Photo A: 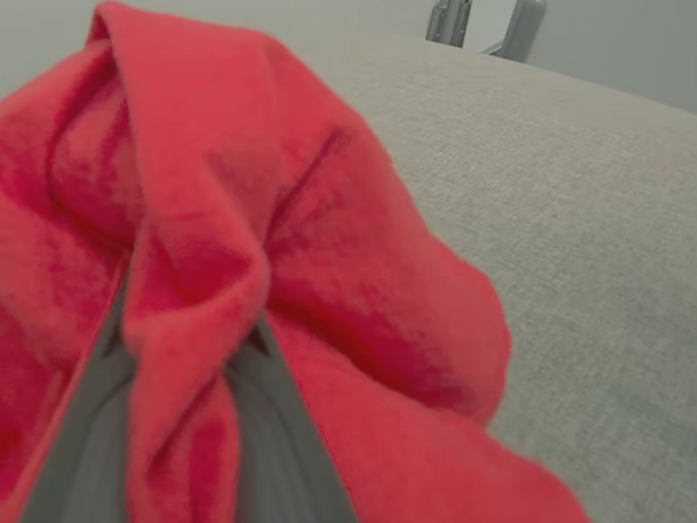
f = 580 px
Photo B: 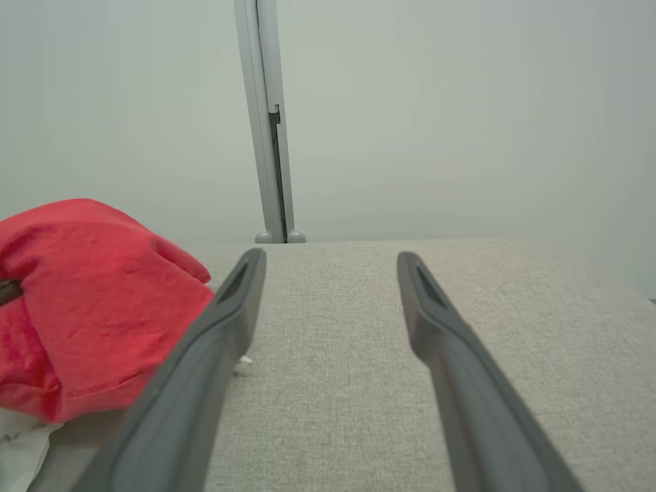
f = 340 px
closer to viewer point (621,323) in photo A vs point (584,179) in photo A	point (621,323) in photo A
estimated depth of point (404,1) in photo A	103 cm
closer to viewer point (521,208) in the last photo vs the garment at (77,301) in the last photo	the garment at (77,301) in the last photo
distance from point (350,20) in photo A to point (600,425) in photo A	83 cm
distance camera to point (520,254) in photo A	29 cm
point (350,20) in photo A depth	93 cm
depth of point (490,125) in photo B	60 cm
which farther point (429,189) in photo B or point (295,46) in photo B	point (429,189) in photo B
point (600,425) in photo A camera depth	22 cm
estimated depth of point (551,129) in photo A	41 cm
